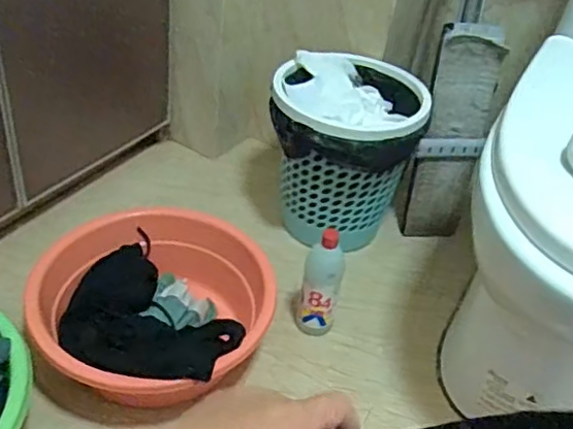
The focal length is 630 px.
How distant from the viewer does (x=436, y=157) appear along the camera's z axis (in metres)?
1.113

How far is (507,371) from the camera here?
85.7 cm

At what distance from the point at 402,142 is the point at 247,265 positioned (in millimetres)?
314

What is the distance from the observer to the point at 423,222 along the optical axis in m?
1.168

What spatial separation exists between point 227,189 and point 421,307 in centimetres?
45.9

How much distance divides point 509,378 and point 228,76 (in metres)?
0.728

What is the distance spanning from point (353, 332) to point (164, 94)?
64.5cm

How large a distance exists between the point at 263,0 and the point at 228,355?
65.5 cm

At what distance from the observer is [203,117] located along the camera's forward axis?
4.079 ft

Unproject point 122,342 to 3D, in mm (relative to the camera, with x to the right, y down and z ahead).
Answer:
(-220, 172, 854)

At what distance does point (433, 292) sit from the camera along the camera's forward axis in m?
1.084

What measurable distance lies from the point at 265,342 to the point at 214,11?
58.4cm

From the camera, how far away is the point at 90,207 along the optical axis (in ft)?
3.779

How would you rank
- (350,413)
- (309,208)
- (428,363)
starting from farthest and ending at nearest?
(309,208) → (428,363) → (350,413)

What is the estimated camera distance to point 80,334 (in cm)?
85.2

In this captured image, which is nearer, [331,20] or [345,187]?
[345,187]

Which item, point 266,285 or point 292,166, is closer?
point 266,285

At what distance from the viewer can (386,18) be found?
1.093m

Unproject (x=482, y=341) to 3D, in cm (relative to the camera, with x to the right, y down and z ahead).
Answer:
(28.2, 18.3, 89.9)

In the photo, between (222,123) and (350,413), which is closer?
(350,413)

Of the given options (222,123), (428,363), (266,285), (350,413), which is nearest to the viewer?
(350,413)

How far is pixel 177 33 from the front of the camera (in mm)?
1181

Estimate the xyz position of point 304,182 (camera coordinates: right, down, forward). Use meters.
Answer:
(0.030, -0.055, 1.066)
